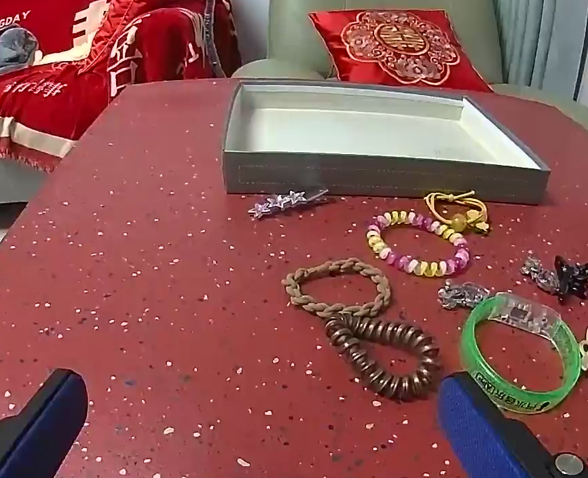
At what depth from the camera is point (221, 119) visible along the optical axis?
466 mm

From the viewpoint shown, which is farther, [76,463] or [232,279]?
[232,279]

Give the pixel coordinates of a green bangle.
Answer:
(521, 356)

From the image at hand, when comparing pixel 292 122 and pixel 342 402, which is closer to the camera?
pixel 342 402

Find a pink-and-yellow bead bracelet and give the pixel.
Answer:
[419, 242]

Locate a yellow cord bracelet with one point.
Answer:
(457, 210)

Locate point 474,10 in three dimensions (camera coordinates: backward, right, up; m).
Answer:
(-1.166, 0.622, 0.766)

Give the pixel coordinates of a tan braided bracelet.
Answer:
(337,289)

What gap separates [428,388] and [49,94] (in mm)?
1084

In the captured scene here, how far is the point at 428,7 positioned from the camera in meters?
1.143

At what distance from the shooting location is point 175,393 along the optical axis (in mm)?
182

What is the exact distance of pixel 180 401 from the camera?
179 mm

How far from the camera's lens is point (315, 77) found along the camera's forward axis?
0.973m

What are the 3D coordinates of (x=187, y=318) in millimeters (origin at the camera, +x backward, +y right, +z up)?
(-222, -58, -43)

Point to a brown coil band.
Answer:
(385, 356)

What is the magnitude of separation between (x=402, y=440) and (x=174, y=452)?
101mm

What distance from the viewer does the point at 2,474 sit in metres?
0.056

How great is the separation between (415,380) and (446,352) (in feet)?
0.117

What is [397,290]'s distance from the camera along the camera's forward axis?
248 mm

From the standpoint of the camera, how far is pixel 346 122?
461mm

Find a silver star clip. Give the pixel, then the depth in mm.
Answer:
(286, 201), 308 mm

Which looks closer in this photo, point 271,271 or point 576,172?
point 271,271

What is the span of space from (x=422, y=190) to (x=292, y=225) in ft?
0.384
